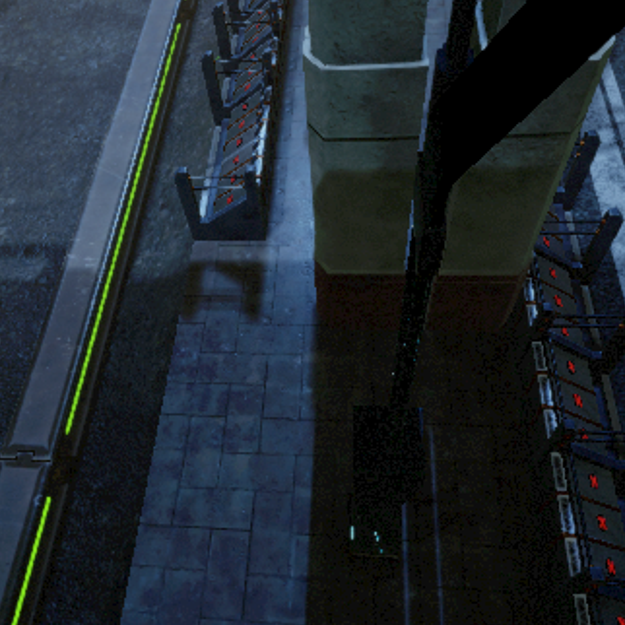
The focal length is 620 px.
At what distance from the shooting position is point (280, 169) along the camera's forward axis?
9.16 meters

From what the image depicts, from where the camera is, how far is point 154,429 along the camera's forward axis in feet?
24.0

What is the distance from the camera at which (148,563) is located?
619cm

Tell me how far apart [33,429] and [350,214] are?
15.6 feet

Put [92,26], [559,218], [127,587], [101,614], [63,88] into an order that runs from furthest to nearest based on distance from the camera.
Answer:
[92,26]
[63,88]
[559,218]
[101,614]
[127,587]

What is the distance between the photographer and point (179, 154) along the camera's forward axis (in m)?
10.8

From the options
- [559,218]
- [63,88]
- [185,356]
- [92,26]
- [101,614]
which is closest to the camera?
[101,614]

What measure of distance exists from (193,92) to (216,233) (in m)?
4.71

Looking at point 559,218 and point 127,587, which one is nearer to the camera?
point 127,587

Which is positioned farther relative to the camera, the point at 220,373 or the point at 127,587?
the point at 220,373

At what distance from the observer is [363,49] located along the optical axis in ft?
14.6

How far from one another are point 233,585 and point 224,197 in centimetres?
484

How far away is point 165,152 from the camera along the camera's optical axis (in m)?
11.0

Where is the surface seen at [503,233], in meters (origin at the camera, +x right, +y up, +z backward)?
(1.76, 0.73, -5.98)

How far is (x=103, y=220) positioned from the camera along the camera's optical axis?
365 inches

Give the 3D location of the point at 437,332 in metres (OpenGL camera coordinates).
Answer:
(1.45, -0.24, -7.53)

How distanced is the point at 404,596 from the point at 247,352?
3166 mm

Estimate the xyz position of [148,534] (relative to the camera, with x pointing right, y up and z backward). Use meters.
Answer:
(-1.73, -2.32, -6.34)

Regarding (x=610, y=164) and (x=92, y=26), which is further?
(x=92, y=26)

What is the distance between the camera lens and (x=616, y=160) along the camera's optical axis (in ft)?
29.2

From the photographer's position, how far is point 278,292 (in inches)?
313

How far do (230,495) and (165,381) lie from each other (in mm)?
1779

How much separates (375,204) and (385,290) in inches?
51.5
